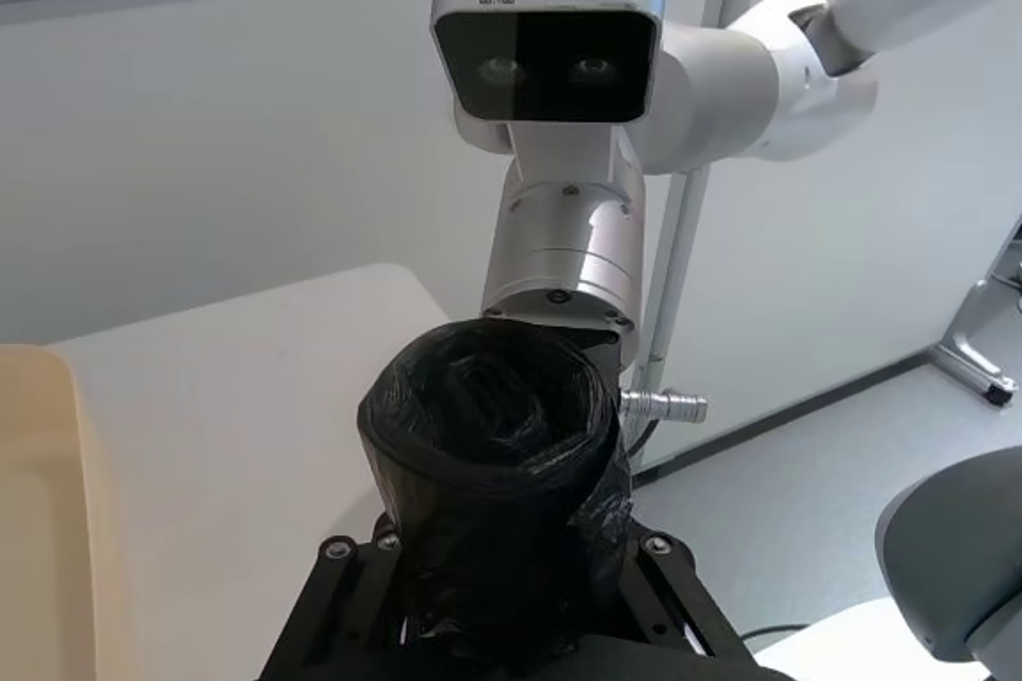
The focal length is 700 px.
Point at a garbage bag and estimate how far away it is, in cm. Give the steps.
Position in the image: (492, 421)
Opposite edges: (467, 322), (543, 663)
Apparent size = √((543 - 467)² + (663 - 322)²) = 349 px
True size ≈ 6.1 cm
Depth = focal length × true size / apparent size = 700 × 6.1 / 349 = 12.2 cm
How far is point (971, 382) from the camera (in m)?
1.907
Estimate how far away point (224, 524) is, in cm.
45.6
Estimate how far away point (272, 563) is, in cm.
43.5
